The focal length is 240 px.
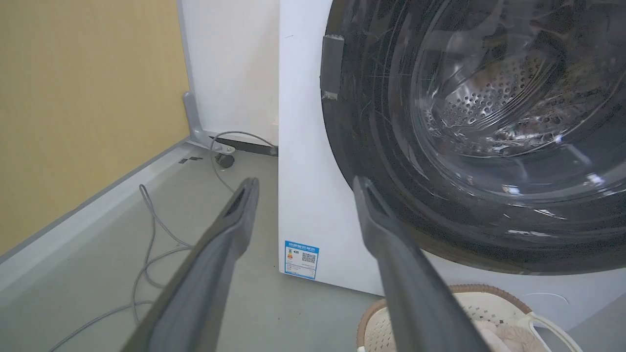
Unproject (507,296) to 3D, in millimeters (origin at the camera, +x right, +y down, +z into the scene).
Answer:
(319, 206, 372)

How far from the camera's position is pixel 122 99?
2.082 ft

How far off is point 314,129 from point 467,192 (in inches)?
8.80

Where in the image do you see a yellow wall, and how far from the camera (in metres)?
[74,98], 0.519 metres

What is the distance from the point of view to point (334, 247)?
43.6 centimetres

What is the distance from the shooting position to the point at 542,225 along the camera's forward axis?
0.30 m

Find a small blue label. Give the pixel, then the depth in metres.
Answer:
(301,259), 0.477 metres

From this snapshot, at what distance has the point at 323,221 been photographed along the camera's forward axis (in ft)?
1.34

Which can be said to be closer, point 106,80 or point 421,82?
point 421,82

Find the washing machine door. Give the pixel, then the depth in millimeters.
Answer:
(372, 146), 286 millimeters

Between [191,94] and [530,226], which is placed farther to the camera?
[191,94]

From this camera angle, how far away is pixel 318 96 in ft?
0.95

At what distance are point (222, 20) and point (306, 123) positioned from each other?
670 mm

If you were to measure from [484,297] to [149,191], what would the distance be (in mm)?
912

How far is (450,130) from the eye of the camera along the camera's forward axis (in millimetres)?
312

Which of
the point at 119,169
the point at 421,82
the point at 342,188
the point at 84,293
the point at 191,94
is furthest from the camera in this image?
the point at 191,94

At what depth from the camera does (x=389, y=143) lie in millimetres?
287

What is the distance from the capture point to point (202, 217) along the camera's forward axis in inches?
26.99

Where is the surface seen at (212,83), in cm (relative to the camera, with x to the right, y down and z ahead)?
(-36.5, -32.1, 87.3)

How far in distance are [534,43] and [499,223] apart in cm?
22.2
